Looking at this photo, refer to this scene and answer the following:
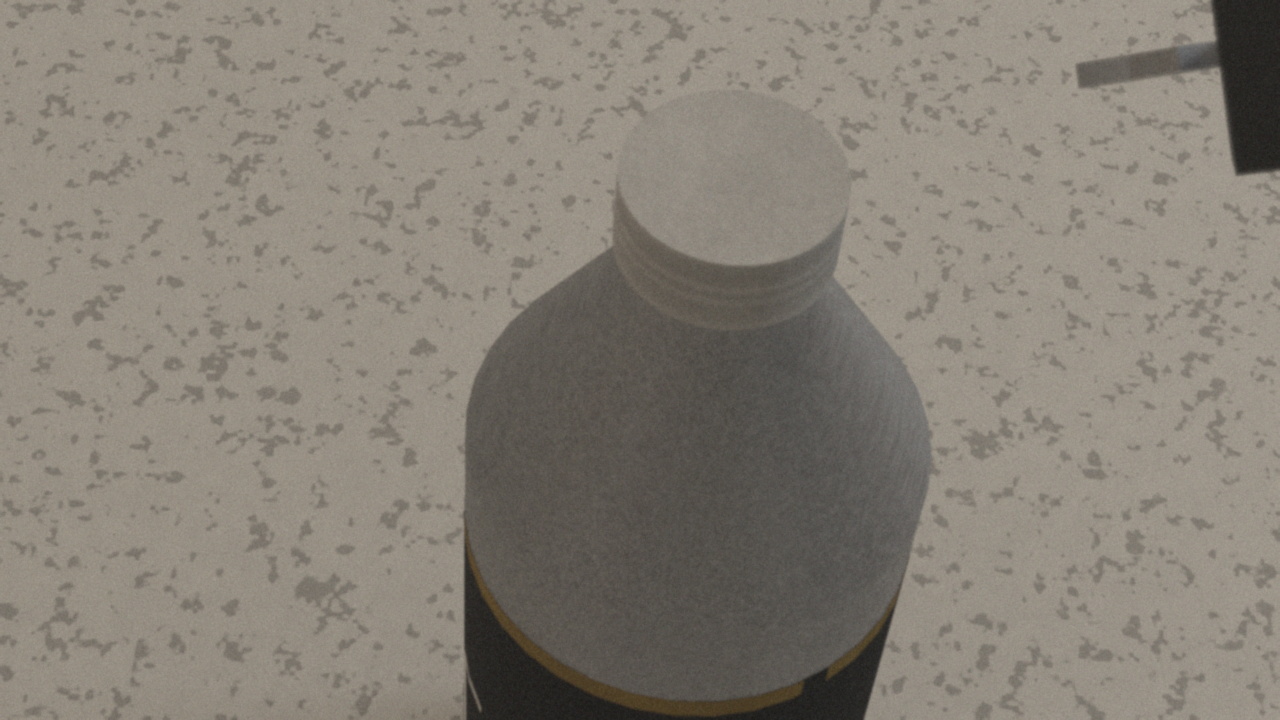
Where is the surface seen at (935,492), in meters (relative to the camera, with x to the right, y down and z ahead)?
(0.063, 0.028, 0.501)

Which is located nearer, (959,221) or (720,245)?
(720,245)

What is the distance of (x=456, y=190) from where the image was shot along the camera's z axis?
0.544 m

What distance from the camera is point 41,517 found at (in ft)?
1.588

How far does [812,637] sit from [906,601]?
153mm

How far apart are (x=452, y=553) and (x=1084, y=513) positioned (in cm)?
13.4

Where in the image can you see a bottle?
(694,448)

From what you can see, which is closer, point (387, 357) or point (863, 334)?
point (863, 334)

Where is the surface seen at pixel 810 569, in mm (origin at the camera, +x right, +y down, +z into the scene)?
(24, 29, 326)

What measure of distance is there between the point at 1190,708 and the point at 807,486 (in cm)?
18.3

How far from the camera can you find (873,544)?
332mm

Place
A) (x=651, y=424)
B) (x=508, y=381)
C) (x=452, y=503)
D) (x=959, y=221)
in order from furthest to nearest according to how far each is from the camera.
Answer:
(x=959, y=221)
(x=452, y=503)
(x=508, y=381)
(x=651, y=424)

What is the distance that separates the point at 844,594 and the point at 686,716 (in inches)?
1.26

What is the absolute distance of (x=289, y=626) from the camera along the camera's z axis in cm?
47.2

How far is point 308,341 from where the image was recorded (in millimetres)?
515

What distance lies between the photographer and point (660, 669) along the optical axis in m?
0.334

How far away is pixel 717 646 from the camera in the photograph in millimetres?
328

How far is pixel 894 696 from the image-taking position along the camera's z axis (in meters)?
0.471
